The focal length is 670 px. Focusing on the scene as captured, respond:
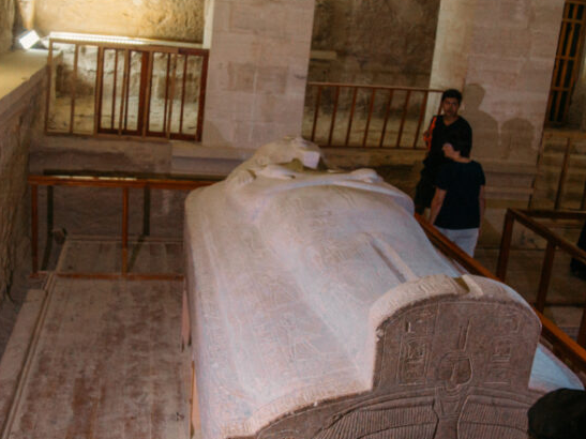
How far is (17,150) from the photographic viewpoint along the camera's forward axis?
522cm

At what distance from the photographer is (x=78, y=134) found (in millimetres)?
5906

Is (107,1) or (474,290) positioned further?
(107,1)

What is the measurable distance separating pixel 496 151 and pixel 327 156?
1.74m

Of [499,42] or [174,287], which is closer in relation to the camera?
[174,287]

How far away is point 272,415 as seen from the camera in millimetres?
2113

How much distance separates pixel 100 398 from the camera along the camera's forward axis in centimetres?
361

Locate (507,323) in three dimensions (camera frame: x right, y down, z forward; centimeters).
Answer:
(70, 34, 227)

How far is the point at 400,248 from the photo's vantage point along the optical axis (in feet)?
9.41

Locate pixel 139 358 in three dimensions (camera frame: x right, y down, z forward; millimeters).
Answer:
(-934, 839, 4051)

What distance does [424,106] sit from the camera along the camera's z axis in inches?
262

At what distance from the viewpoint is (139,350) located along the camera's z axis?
4122 mm

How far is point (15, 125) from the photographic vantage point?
505 cm

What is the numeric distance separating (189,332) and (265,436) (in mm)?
1991

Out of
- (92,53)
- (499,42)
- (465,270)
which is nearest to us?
(465,270)

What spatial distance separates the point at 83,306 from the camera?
14.8ft

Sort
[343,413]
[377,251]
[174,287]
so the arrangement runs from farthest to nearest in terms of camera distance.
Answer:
[174,287]
[377,251]
[343,413]

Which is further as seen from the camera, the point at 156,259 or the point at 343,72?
the point at 343,72

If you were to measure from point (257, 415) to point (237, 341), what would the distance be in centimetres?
44

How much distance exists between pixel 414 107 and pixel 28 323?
7.10 meters

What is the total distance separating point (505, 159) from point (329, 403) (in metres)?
5.29

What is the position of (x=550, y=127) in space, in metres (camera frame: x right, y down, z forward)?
(3.91, -1.41, 10.34)

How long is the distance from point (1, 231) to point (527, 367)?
364 centimetres
